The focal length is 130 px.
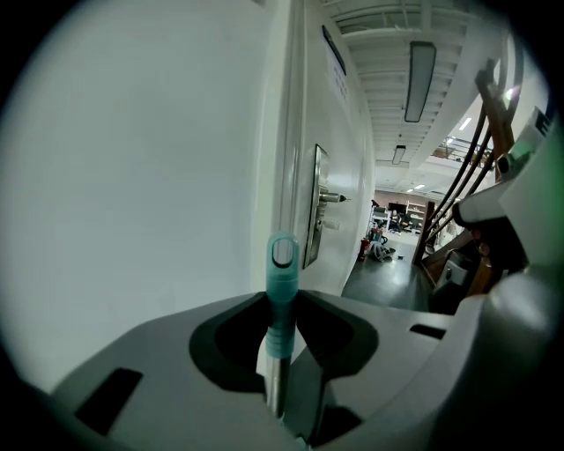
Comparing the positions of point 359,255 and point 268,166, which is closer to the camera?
point 268,166

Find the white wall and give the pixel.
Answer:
(132,176)

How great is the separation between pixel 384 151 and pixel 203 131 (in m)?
4.310

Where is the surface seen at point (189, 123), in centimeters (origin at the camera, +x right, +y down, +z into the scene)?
(-8.9, -9.9, 9.4)

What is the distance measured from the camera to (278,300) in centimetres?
9.3

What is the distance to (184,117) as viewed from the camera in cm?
8.8

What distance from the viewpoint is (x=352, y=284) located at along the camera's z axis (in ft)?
5.245

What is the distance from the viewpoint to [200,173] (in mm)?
116

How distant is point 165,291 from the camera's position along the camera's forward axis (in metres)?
0.117

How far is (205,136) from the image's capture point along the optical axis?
111 millimetres

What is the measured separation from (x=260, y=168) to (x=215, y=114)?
3.42 inches

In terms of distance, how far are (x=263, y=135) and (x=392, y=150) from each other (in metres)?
4.103

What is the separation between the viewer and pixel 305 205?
0.304 metres

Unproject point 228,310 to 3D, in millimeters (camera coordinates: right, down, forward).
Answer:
(-31, 49, 65)

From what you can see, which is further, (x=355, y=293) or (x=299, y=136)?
(x=355, y=293)

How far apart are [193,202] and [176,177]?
3.2cm

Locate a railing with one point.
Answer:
(473, 162)

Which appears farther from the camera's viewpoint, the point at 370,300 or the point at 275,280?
the point at 370,300

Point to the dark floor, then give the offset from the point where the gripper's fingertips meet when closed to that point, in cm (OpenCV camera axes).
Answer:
(388, 274), offset (178.2, 77.7, 171.9)

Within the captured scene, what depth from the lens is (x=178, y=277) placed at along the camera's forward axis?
0.119 m
